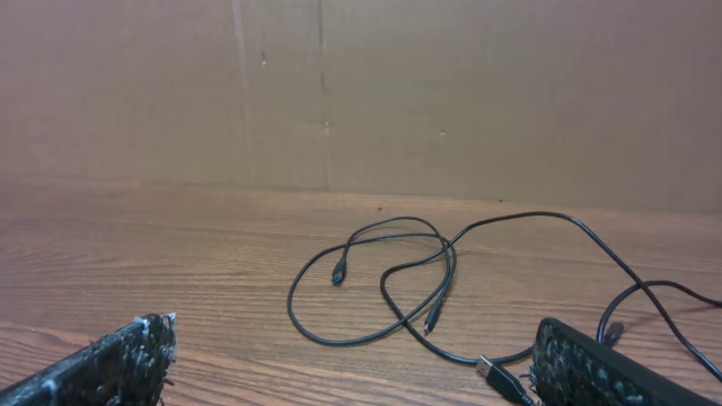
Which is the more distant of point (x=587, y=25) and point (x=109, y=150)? Point (x=109, y=150).
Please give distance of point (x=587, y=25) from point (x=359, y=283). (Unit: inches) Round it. Roughly 18 inches.
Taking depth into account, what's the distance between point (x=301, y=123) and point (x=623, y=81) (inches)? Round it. Roughly 19 inches.
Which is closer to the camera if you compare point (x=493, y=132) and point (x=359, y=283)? Point (x=359, y=283).
